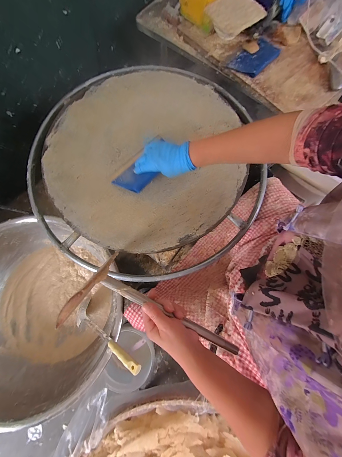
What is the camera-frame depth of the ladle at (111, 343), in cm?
59.0
